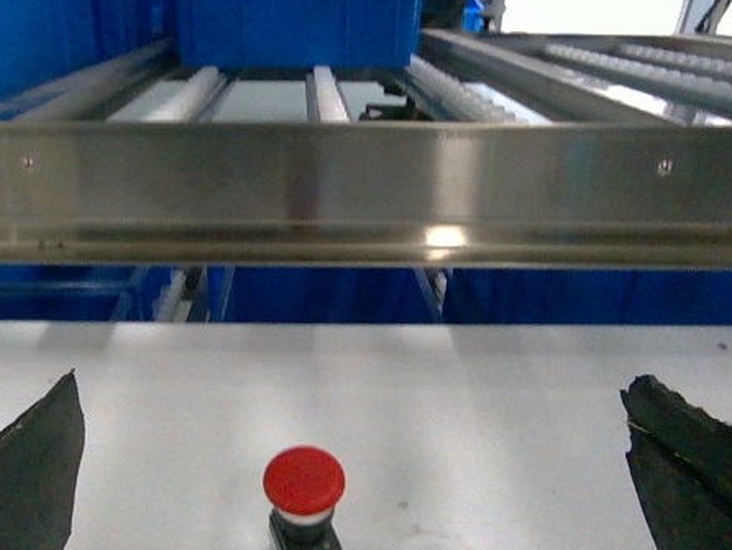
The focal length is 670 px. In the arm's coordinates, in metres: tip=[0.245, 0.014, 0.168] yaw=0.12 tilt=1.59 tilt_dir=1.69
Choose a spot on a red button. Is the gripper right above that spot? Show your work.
Red button: pixel (306, 509)
Spot straight below the gripper: below the image
Offset right in the image: about -0.002 m
Offset up in the image: about 0.128 m
Image right, in the arm's axes = (cos(yaw), sin(yaw)) = (cos(0.12), sin(0.12)) = (0.993, 0.120)
Image up, in the arm's axes = (-sin(yaw), cos(yaw)) = (-0.120, 0.993)
Move = offset right * image right + offset up * image up = -0.002 * (0.993, 0.120) + 0.128 * (-0.120, 0.993) = (-0.017, 0.127) m
New position = tip + move = (0.245, 0.014) + (-0.017, 0.127) = (0.228, 0.141) m
Length of the move = sqrt((-0.017)^2 + 0.127^2) = 0.128 m
Lined up (within 0.02 m)? 0.128 >= 0.02, so no
